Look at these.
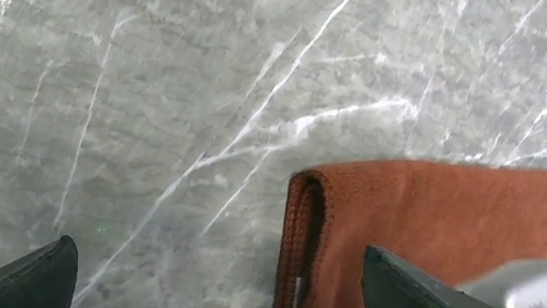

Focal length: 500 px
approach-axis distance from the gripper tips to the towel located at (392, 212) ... 11 centimeters
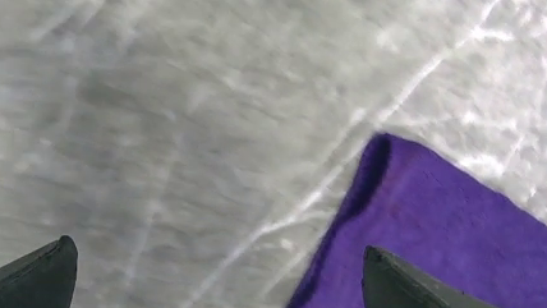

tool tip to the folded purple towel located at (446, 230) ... 19 centimeters
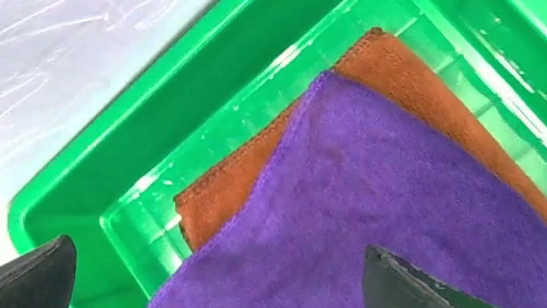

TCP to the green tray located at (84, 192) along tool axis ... 9 centimeters
